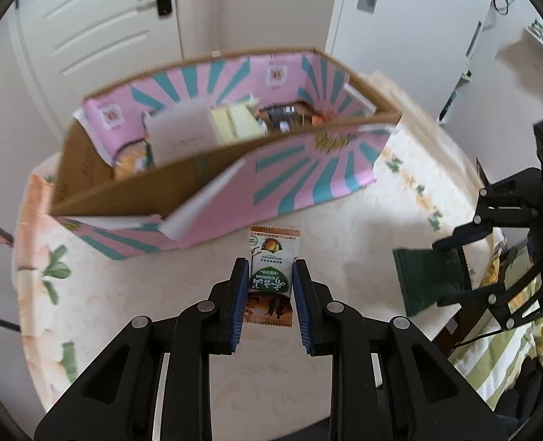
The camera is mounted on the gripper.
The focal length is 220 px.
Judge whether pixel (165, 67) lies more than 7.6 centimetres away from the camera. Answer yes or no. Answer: yes
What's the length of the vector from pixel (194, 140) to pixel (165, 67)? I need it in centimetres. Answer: about 12 centimetres
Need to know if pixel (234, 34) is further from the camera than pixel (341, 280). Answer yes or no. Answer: yes
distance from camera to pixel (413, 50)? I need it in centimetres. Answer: about 35 centimetres
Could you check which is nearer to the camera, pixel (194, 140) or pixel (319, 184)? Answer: pixel (194, 140)
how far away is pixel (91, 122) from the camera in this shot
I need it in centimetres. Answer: about 17 centimetres
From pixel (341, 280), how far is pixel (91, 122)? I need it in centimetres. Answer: about 32 centimetres
